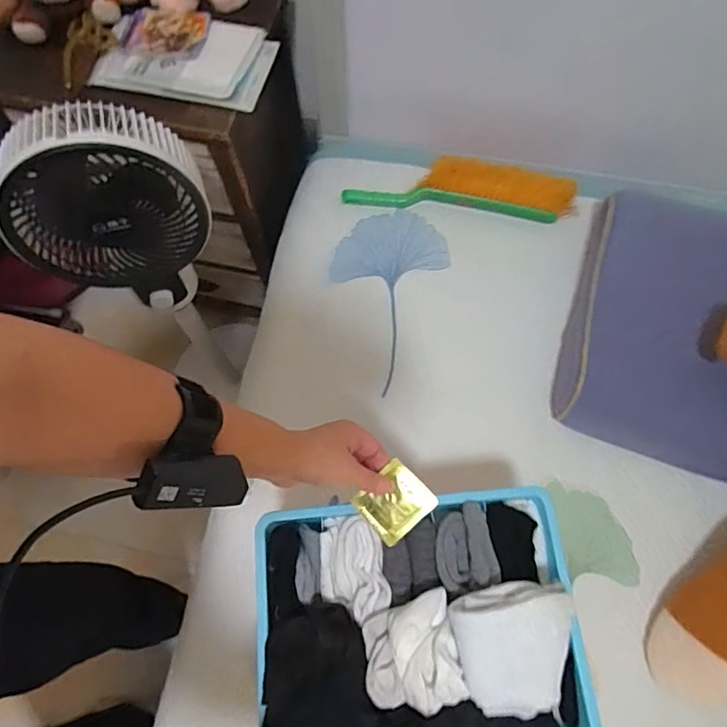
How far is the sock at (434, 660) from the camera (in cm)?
45.7
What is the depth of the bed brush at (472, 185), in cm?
81.3
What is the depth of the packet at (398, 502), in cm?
50.6
